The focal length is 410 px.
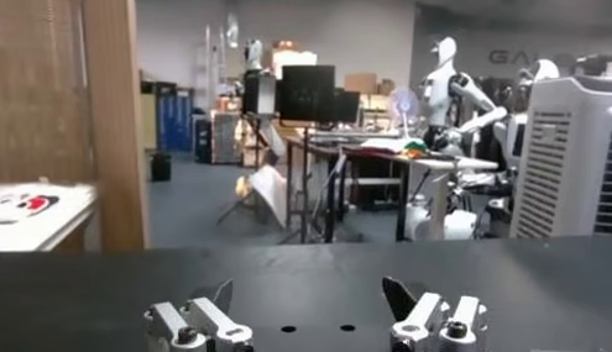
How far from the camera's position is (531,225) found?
1529 millimetres

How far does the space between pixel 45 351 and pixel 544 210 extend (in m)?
1.54

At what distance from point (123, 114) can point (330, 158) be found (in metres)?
1.50

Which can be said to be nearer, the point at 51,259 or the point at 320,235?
the point at 51,259

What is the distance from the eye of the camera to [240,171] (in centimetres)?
608.8

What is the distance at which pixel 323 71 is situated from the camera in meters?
2.32

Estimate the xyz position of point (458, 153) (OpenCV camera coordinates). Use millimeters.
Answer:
(1031, -148, 2802)

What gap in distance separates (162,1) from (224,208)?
4.67 m

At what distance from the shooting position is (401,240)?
8.674 ft

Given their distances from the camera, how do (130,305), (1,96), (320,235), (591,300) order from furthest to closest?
(320,235) → (1,96) → (591,300) → (130,305)

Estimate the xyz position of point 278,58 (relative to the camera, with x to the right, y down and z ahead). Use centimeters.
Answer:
(-47.9, -201.7, 708.6)

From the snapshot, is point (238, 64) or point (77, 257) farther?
point (238, 64)

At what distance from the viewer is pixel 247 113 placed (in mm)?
3236

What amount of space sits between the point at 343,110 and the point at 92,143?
3.14 metres

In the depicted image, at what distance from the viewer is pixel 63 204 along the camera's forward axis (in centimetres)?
89.7

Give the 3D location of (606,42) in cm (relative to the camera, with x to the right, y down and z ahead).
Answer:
(495.9, -219.6, 690.5)

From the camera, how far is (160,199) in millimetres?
4257

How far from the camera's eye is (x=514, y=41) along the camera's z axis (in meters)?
7.09

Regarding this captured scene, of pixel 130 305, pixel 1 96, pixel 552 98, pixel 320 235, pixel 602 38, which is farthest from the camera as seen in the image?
pixel 602 38

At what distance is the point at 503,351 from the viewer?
42.1 cm

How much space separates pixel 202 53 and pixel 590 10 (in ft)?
21.41

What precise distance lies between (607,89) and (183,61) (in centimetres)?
688.4

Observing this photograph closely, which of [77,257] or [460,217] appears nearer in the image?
[77,257]
